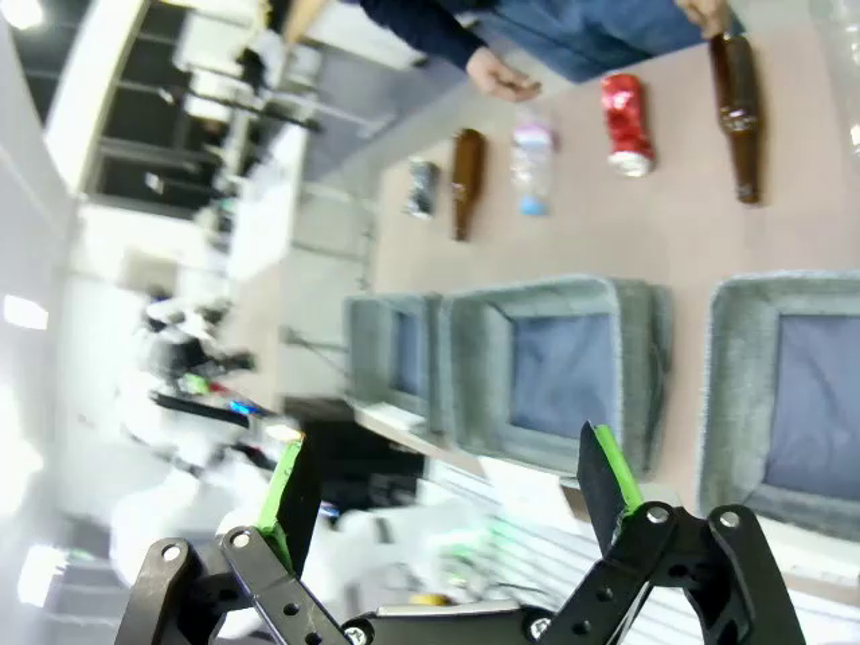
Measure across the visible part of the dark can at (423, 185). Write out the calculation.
Physical size ~ 11.1 cm
Opposite edges: (422, 218), (425, 162)
Apparent size = sqrt((425 - 422)**2 + (218 - 162)**2) = 56 px
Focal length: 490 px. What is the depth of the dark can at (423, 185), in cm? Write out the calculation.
Distance from the camera = focal length * physical size / apparent size = 490 * 11.1 / 56 = 97.1 cm
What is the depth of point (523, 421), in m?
0.68
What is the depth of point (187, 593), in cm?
8.5
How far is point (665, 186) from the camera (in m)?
0.51
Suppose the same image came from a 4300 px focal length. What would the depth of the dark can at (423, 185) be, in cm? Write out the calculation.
Distance from the camera = focal length * physical size / apparent size = 4300 * 11.1 / 56 = 852.3 cm
